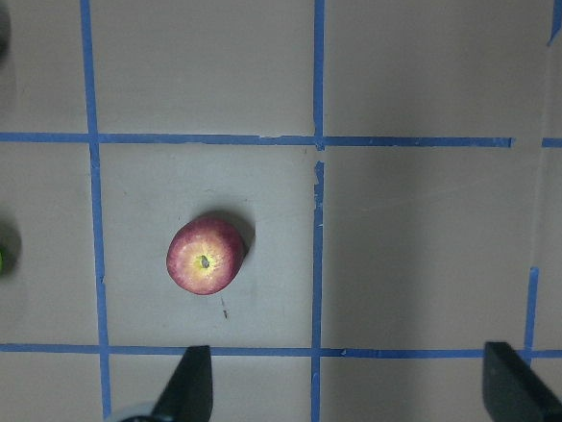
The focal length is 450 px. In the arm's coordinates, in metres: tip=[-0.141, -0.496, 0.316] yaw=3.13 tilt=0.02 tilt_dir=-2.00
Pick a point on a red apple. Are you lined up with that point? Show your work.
Red apple: at (206, 249)
Spot straight below the gripper: (322, 216)
Offset right in the picture ~ -0.113 m
Offset up in the picture ~ -0.021 m
Picture right, in the arm's axes = (cos(yaw), sin(yaw)) = (cos(3.13), sin(3.13)) = (-1.000, 0.012)
Picture up, in the arm's axes = (-sin(yaw), cos(yaw)) = (-0.012, -1.000)
Move = offset right * picture right + offset up * picture up = -0.113 * (-1.000, 0.012) + (-0.021) * (-0.012, -1.000) = (0.113, 0.020) m
New position = tip + move = (-0.141, -0.496) + (0.113, 0.020) = (-0.028, -0.476) m
Distance to move = sqrt(0.113**2 + 0.020**2) = 0.115 m
Lined up (within 0.02 m)? 0.115 >= 0.02, so no
